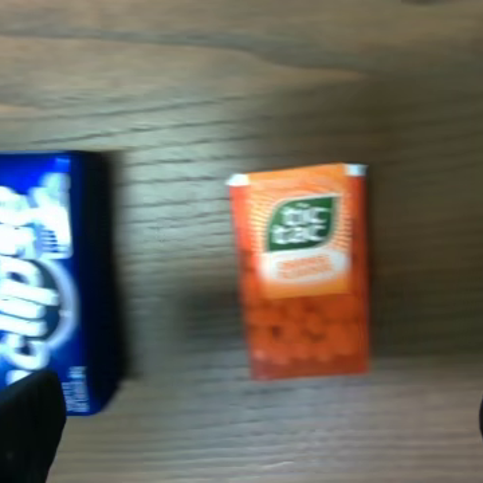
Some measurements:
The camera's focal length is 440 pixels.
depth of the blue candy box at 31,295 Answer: Approx. 12.0 centimeters
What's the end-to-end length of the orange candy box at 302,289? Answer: Approx. 6.4 centimeters
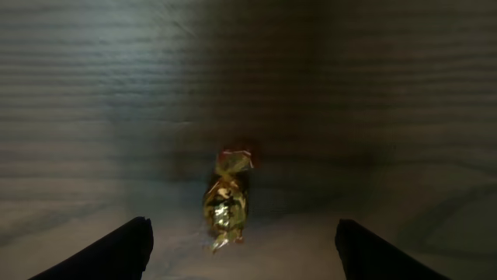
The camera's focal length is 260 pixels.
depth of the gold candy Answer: Approx. 11.2 centimeters
